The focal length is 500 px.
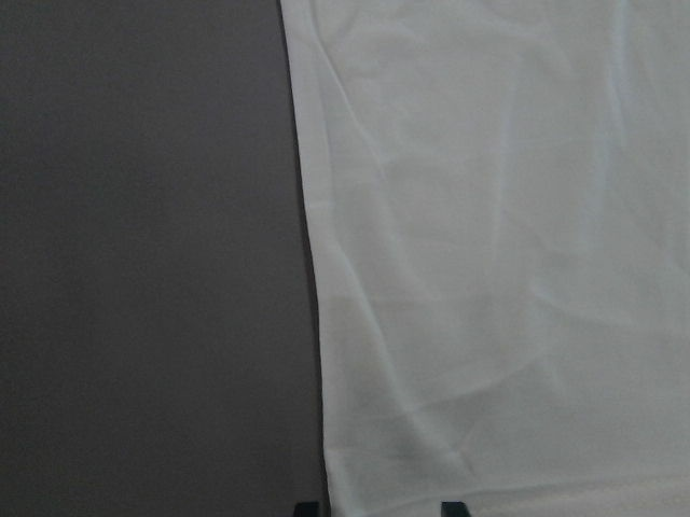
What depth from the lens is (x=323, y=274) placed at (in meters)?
0.166

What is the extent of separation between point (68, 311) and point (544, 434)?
0.532ft

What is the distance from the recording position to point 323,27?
170mm

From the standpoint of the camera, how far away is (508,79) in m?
0.180

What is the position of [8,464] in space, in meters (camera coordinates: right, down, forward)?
(-0.104, 0.063, 0.154)

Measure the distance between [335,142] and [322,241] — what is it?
34 millimetres

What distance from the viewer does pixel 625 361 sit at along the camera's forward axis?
0.575 ft

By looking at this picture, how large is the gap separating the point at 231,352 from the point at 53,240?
68 millimetres

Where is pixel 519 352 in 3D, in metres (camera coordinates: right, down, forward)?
(0.059, 0.031, 0.172)

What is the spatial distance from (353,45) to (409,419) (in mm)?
127

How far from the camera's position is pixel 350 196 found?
169 mm

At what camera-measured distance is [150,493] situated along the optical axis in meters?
0.157

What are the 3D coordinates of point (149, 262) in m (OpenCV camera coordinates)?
(-0.064, 0.000, 0.164)

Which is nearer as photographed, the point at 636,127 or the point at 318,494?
the point at 318,494

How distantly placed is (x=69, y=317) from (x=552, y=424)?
0.536 ft

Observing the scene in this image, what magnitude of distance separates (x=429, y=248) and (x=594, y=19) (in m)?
0.107

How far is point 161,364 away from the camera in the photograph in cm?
16.1

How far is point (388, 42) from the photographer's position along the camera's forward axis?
0.174 metres

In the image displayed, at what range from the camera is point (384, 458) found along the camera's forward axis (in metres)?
0.163
